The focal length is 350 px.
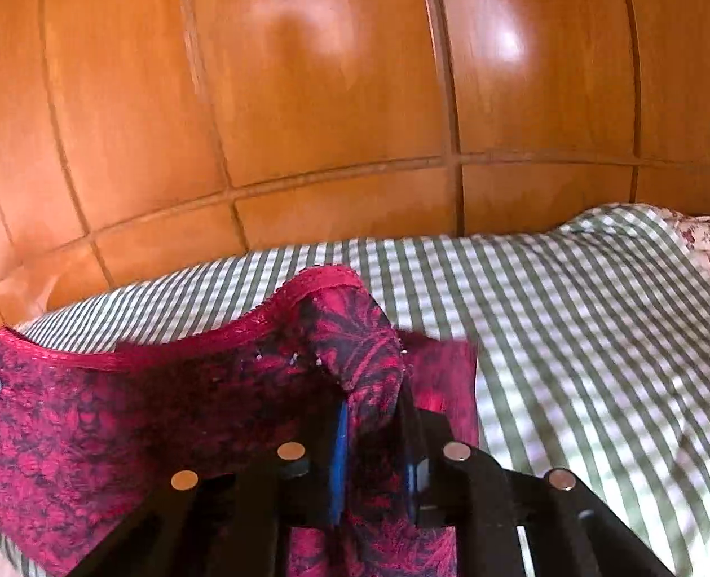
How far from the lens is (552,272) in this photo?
44.8 cm

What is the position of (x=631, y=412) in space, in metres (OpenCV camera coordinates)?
(0.268, 0.119, 0.242)

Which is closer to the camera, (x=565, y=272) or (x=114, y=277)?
(x=565, y=272)

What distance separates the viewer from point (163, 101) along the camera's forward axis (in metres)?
0.482

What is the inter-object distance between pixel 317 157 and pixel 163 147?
29.3cm

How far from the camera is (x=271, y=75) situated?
0.468 m

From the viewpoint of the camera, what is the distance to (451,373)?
269mm

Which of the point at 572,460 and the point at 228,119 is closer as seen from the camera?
the point at 572,460

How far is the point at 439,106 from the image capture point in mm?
493

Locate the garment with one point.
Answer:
[142,419]

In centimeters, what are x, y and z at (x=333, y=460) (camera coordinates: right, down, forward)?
(-0.5, 3.9, 7.3)

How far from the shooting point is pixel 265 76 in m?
0.469

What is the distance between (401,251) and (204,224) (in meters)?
0.378

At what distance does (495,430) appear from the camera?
27.0 cm

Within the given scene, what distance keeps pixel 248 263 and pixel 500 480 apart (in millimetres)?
583

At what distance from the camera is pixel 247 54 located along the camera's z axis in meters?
0.444

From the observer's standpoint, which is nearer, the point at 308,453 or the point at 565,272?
the point at 308,453

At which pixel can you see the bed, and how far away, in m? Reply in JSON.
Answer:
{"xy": [594, 351], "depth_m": 0.327}

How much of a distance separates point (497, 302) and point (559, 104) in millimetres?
382
